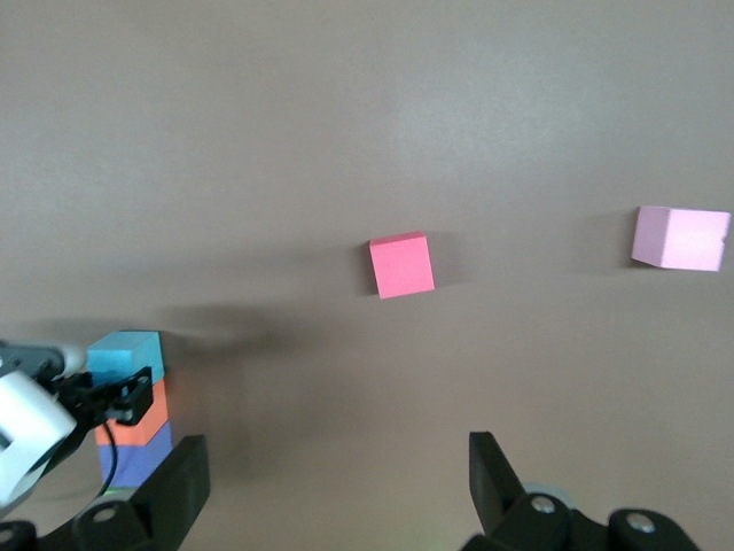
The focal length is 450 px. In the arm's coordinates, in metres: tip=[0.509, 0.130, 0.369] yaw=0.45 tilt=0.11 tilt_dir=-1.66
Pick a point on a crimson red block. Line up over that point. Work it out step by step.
Crimson red block: pixel (400, 265)
Going straight down, the gripper lands at: (373, 271)
Offset right in the picture ~ 0.029 m
Offset up in the picture ~ 0.006 m
Picture right, in the arm's axes = (cos(yaw), sin(yaw)) = (cos(0.45), sin(0.45)) = (0.900, 0.435)
Picture up, in the arm's axes = (-sin(yaw), cos(yaw)) = (-0.435, 0.900)
Move = offset right * picture right + offset up * picture up = 0.029 * (0.900, 0.435) + 0.006 * (-0.435, 0.900) = (0.023, 0.018) m
Target = tip + move = (0.509, 0.130) + (0.023, 0.018) = (0.532, 0.148) m
Distance to move = sqrt(0.023**2 + 0.018**2) = 0.029 m
Lined up to begin with (within 0.02 m)? 0.029 >= 0.02, so no
